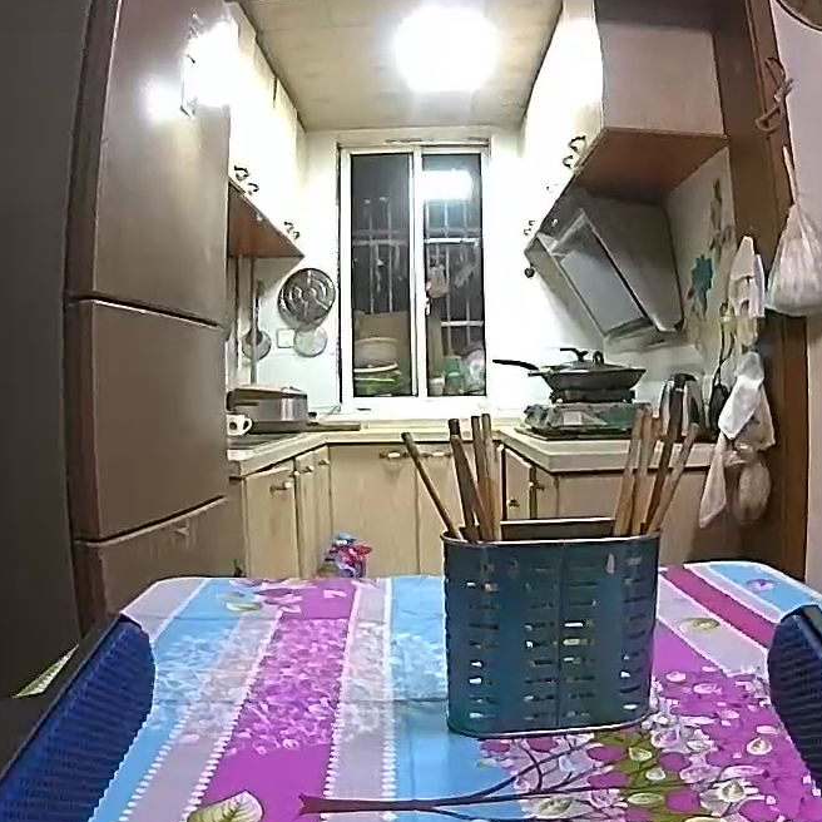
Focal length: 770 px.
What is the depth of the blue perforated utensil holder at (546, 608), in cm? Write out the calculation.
Real span ≈ 14.0 cm
Edges: (446, 629), (653, 629)
Span in the image = 653 − 446 = 207 px
Distance from the camera = focal length × real span / span in the image = 770 × 14.0 / 207 = 52.1 cm
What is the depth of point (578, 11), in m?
2.224
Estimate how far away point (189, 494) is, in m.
1.324
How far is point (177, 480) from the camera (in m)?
1.265
